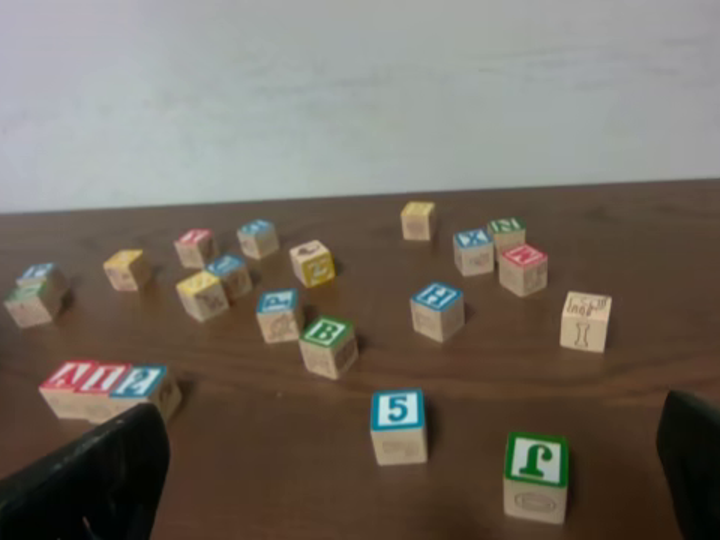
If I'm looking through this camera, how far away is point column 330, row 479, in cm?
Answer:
Point column 330, row 479 sits about 28.6 cm away.
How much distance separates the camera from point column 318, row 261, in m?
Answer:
Its depth is about 0.456 m.
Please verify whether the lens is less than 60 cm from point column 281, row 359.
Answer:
yep
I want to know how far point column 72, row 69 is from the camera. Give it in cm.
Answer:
63.5 cm, roughly.
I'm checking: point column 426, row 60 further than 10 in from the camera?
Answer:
yep
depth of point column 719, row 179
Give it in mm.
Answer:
Somewhere near 515 mm.
